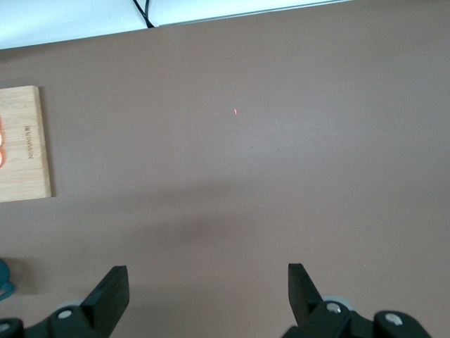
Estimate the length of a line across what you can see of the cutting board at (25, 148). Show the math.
True span ~ 23.7 cm
Opposite edges: (25, 86), (25, 199)
Apparent span = 199 - 86 = 113 px
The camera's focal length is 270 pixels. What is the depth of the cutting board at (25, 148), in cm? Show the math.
Distance from the camera = focal length * true span / apparent span = 270 * 23.7 / 113 = 56.6 cm
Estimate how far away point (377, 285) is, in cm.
55.9
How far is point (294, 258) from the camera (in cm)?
56.6
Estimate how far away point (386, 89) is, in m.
0.539
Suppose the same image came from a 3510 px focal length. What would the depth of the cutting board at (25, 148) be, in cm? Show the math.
Distance from the camera = focal length * true span / apparent span = 3510 * 23.7 / 113 = 736.2 cm
